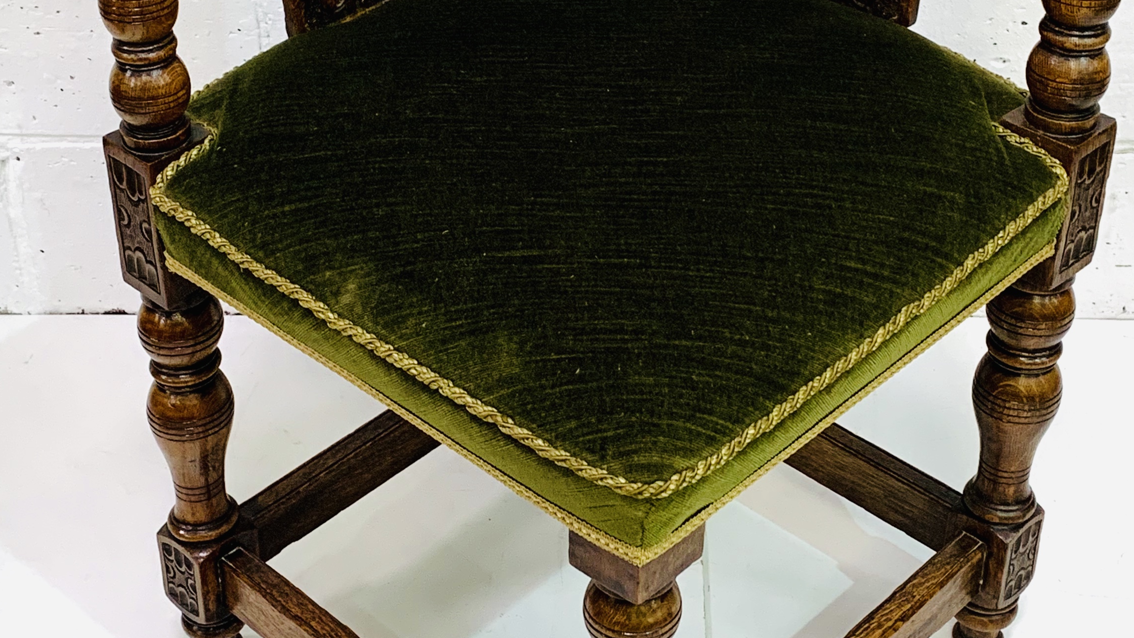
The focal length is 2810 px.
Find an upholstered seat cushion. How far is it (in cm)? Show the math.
Position in the image: (611, 217)
Edge pixels: (157, 201), (1050, 226)
Span in the image = √((1050 − 157)² + (226 − 201)²) = 893 px
Real span ≈ 48.1 cm
Depth = focal length × real span ÷ span in the image = 2810 × 48.1 ÷ 893 = 151.4 cm
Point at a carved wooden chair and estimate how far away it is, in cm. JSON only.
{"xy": [608, 118], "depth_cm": 156.5}
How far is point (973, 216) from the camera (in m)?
1.523
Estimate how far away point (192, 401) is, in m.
1.704
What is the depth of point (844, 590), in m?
1.882
